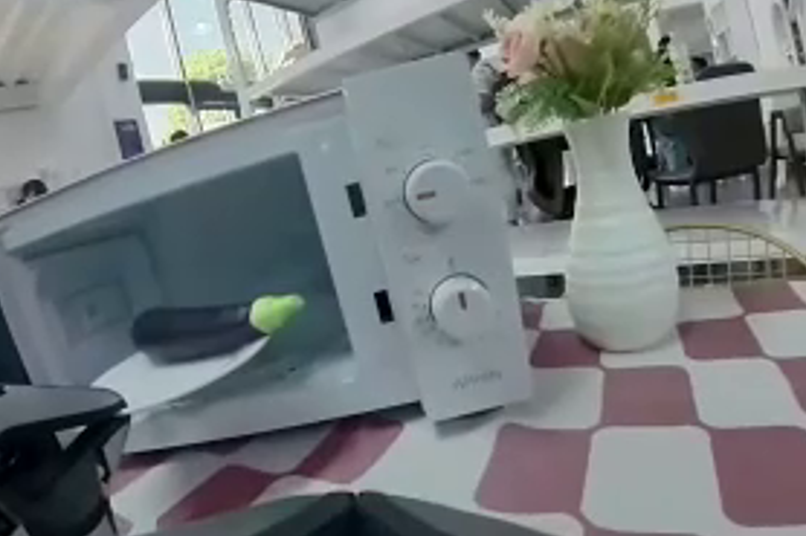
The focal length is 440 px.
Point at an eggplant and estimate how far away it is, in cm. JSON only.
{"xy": [187, 331], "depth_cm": 31.1}
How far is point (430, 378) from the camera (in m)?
0.30
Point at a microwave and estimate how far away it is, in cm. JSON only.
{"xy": [360, 204], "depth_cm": 29.7}
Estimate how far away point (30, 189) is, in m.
3.25
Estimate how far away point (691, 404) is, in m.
0.25
